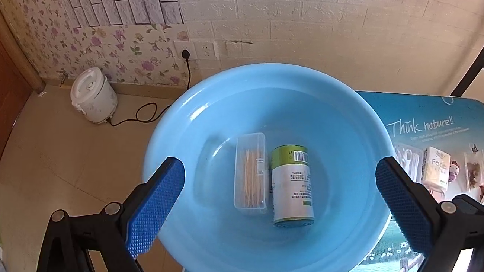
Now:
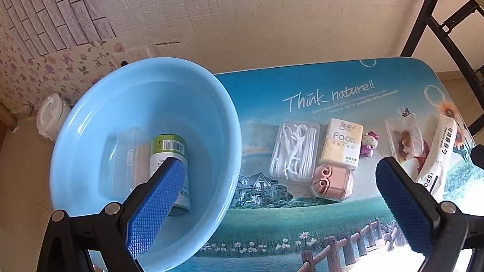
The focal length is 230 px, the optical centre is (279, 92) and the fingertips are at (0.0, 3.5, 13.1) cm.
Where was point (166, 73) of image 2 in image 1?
[298, 82]
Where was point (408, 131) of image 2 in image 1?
[479, 164]
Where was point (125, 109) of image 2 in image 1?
[238, 110]
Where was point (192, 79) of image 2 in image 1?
[331, 94]
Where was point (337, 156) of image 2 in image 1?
[435, 179]
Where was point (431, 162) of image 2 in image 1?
out of view
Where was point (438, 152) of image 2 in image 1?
out of view
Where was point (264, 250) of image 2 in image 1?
[372, 258]
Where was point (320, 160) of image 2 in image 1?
[423, 181]
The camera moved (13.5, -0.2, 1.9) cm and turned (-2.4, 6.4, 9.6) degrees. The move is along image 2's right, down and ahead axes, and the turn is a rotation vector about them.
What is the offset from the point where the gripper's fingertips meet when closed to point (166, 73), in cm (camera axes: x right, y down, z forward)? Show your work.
Match in image 1: (298, 82)
Lens distortion: too large to triangulate
Depth ≈ 26.6 cm
Right of the camera ≈ -14.4 cm
Down from the camera ≈ -2.4 cm
Offset = (right, down, depth) - fingertips = (-14.4, -2.4, 26.6) - (0.0, 3.5, 13.1) = (-14.4, -5.9, 13.5) cm
Is that point where the fingertips would close? no
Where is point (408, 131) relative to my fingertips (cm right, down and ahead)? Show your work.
Match in image 1: (479, 164)
Lens distortion: too large to triangulate
Depth ≈ 28.7 cm
Right of the camera ≈ 18.4 cm
Down from the camera ≈ 5.5 cm
Offset = (right, down, depth) - fingertips = (18.4, 5.5, 28.7) - (0.0, 3.5, 13.1) = (18.4, 2.0, 15.6) cm
Is that point where the fingertips would close? no
